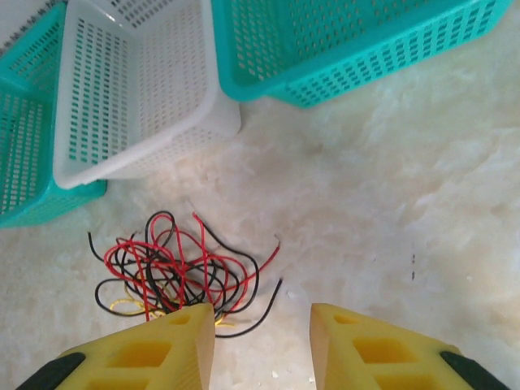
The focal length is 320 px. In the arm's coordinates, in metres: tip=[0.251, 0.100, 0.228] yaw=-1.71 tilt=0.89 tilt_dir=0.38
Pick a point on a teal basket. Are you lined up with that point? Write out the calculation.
Teal basket: pixel (302, 53)
Where the gripper would land if lowered straight down: (392, 300)
Error right in the picture ≈ -0.068 m
Error up in the picture ≈ 0.277 m
Picture right, in the arm's axes = (cos(yaw), sin(yaw)) = (cos(-1.71), sin(-1.71)) = (-0.139, -0.990)
Picture up, in the arm's axes = (-sin(yaw), cos(yaw)) = (0.990, -0.139)
Move = error right · picture right + error up · picture up = -0.068 · (-0.139, -0.990) + 0.277 · (0.990, -0.139) = (0.284, 0.029) m
New position = tip + move = (0.251, 0.100) + (0.284, 0.029) = (0.535, 0.129) m
Length of the move = √(0.284² + 0.029²) = 0.285 m
Lined up (within 0.02 m)? 0.285 ≥ 0.02, so no
